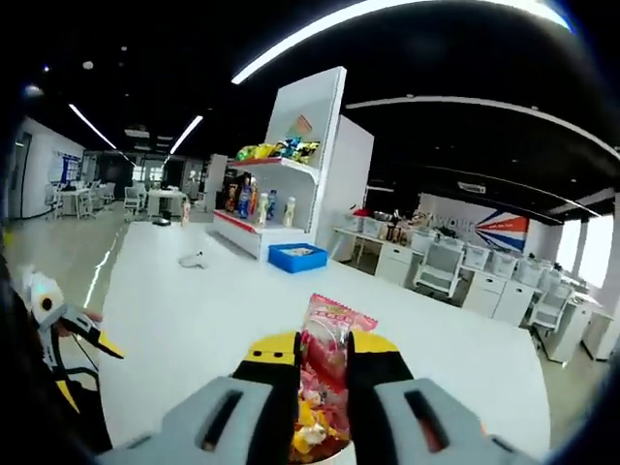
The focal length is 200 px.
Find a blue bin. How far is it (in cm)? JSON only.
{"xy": [292, 263], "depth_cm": 91.9}
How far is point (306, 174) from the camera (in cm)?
114.7
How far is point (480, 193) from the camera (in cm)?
492.1
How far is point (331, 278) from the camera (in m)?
0.96
